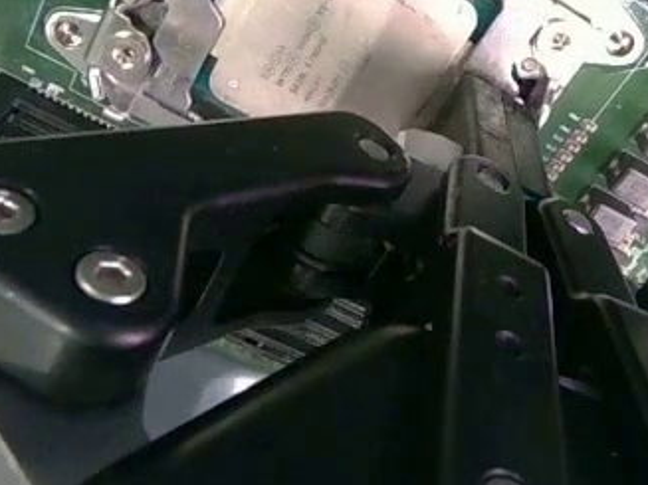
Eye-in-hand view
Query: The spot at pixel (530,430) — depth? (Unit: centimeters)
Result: 7.5 cm
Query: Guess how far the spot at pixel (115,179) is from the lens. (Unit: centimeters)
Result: 8.8 cm
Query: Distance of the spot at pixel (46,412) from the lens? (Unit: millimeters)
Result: 75 mm
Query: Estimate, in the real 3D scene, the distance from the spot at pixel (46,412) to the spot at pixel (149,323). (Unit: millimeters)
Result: 12 mm
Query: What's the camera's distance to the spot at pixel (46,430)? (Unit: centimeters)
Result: 7.4 cm
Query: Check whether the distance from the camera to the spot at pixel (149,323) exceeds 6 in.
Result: Nope
